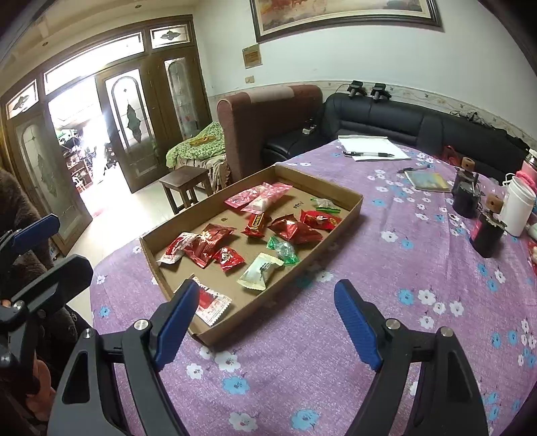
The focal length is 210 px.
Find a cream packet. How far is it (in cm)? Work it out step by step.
Position in the image: (260, 275)
Edges: (250, 264), (268, 278)
Apparent size = sqrt((268 - 250)^2 + (278 - 264)^2) = 23 px
True size ≈ 2.7 cm
Depth = focal length * true size / apparent size = 210 * 2.7 / 23 = 24.7 cm
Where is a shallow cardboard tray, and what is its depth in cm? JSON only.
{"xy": [349, 215], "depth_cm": 27.0}
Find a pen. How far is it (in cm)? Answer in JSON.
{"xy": [368, 154], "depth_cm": 50.5}
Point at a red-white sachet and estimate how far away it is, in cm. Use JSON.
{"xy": [211, 304], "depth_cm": 21.5}
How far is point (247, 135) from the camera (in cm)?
131.6
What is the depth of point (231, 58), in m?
2.07
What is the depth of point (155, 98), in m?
2.25
